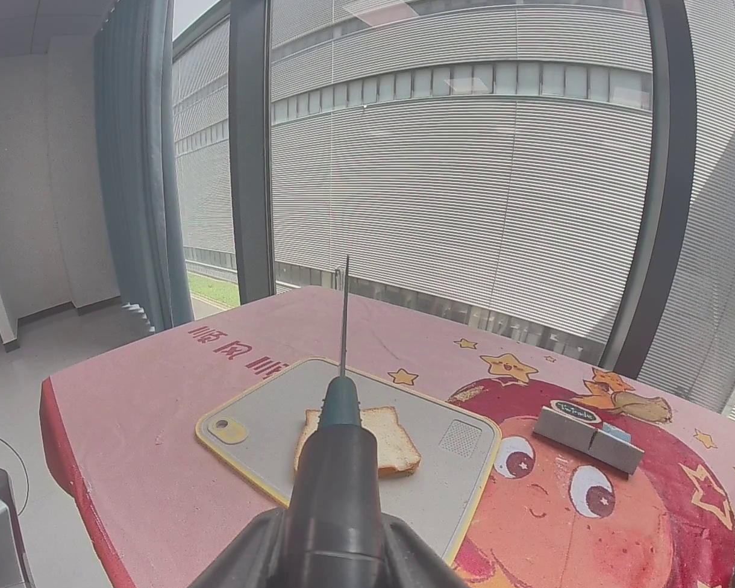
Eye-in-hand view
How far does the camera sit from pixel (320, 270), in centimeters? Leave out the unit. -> 137.3
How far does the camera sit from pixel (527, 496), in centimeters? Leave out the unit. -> 21.5
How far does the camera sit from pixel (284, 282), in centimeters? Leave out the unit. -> 150.1
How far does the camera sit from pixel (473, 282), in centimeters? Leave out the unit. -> 100.2
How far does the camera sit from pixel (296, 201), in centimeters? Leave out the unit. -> 135.0
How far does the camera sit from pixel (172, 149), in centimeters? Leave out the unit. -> 143.7
